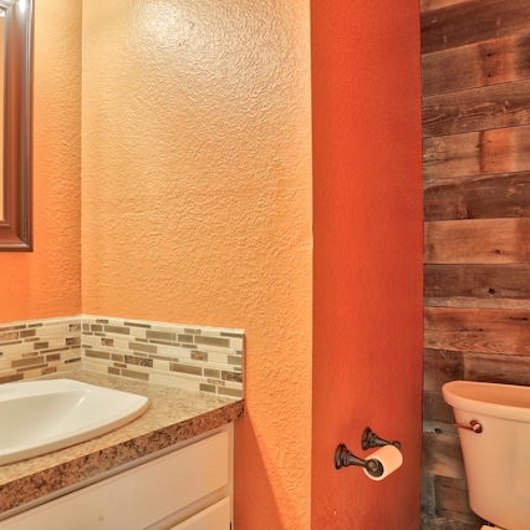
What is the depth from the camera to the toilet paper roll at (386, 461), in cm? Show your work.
Edges: (365, 475), (399, 450)
True size across the line of sight ≈ 9.0 cm
Size in pixels = √((399 − 365)² + (475 − 450)²) = 42 px
Focal length ≈ 530 px
Depth = focal length × true size / size in pixels = 530 × 9.0 / 42 = 113.6 cm
